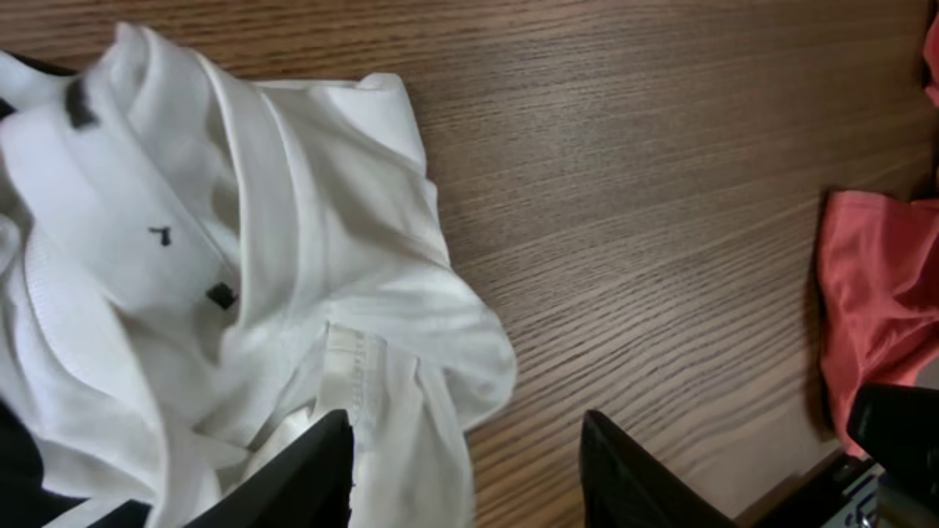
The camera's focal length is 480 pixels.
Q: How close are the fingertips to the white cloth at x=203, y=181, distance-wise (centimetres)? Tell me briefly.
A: The white cloth at x=203, y=181 is 9.3 centimeters away.
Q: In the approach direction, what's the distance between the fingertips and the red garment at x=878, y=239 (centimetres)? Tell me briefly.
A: About 24.7 centimeters along the axis.
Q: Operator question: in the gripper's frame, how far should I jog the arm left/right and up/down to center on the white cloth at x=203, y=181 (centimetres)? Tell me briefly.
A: Move the gripper 6.9 centimeters left and 3.7 centimeters up.
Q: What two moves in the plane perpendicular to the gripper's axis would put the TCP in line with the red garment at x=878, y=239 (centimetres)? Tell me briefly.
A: The gripper should go 29.8 centimeters right and 6.3 centimeters down.
